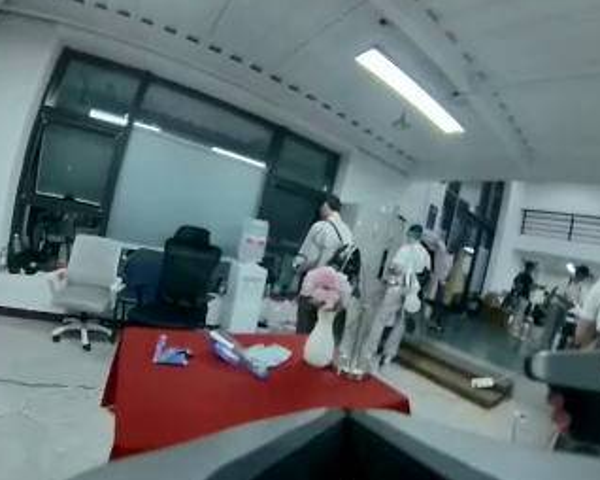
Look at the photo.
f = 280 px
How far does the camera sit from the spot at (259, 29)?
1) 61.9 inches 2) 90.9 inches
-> 2) 90.9 inches
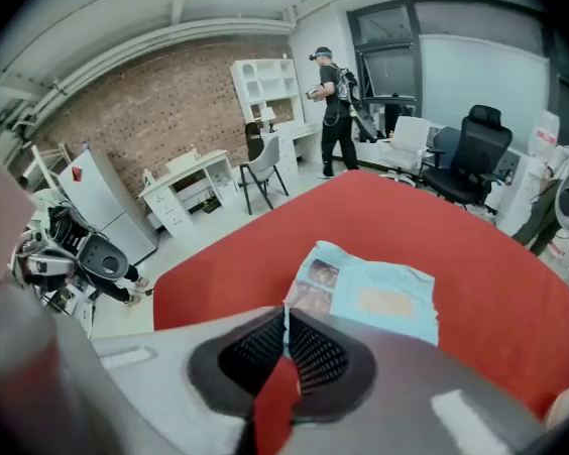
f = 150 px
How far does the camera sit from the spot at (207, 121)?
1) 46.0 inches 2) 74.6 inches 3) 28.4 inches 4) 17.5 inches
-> 2) 74.6 inches
